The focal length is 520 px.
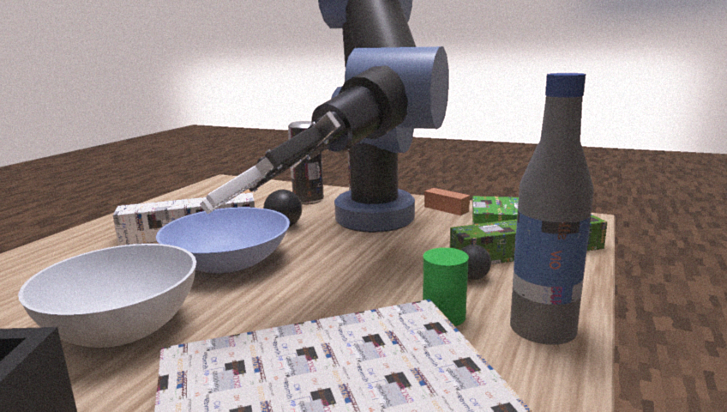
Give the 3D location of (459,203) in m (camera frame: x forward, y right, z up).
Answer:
(0.790, 0.146, 0.003)

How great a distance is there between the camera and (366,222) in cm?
72.8

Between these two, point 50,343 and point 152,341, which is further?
point 152,341

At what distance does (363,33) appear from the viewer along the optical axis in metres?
0.611

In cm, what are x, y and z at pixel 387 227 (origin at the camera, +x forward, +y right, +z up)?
(73.1, 3.3, -3.1)

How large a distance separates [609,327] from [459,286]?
0.478ft

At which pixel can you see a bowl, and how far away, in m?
(226, 236), 0.699 m

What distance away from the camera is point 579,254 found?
1.430 feet

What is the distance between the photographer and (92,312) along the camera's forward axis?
0.418 metres

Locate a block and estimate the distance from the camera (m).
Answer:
(447,201), 0.804 m

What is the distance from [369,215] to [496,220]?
17.5 centimetres

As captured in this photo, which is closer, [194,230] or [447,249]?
[447,249]

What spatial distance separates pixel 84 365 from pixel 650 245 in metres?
2.603

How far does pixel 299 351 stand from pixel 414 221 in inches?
15.90

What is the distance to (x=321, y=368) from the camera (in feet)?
1.253

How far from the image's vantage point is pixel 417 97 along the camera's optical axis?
21.82 inches

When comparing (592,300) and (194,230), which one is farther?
(194,230)

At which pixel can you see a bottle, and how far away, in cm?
(553, 221), 42.4 cm

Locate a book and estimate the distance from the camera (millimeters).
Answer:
(337, 368), 382 millimeters

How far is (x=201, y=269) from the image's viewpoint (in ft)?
1.939

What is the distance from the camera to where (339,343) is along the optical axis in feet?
1.354
